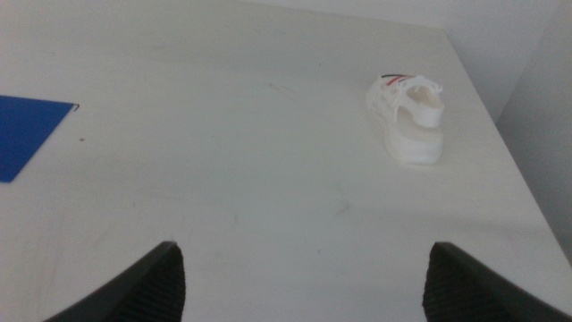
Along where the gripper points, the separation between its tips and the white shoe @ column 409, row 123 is 26.0 centimeters.
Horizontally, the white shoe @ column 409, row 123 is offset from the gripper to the right.
